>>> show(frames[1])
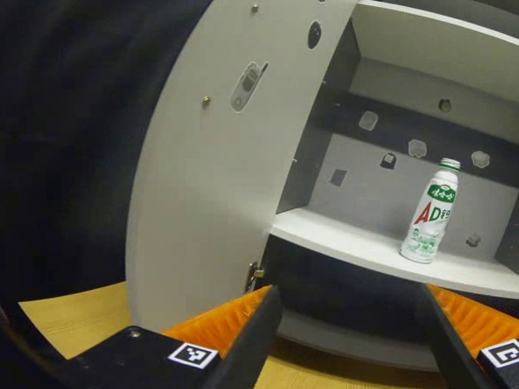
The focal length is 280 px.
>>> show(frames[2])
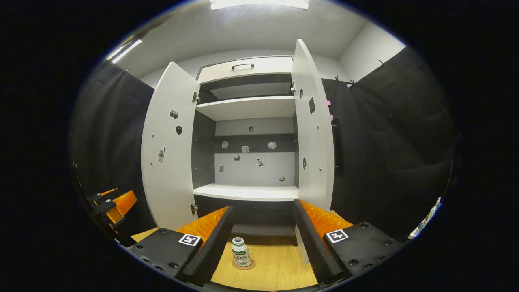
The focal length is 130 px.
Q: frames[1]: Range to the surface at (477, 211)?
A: The camera is 0.469 m from the surface at (477, 211).
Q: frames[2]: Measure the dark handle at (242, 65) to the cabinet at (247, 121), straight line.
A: approx 0.397 m
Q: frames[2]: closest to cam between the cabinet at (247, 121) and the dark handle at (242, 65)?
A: Looks like the dark handle.
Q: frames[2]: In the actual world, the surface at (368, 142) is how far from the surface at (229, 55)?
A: About 2.242 m apart.
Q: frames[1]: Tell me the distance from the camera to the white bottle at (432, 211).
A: I'd say 0.359 m.
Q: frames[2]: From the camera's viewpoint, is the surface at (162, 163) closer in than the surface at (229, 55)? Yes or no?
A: yes
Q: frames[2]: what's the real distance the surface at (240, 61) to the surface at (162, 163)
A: Straight line: 0.646 m.
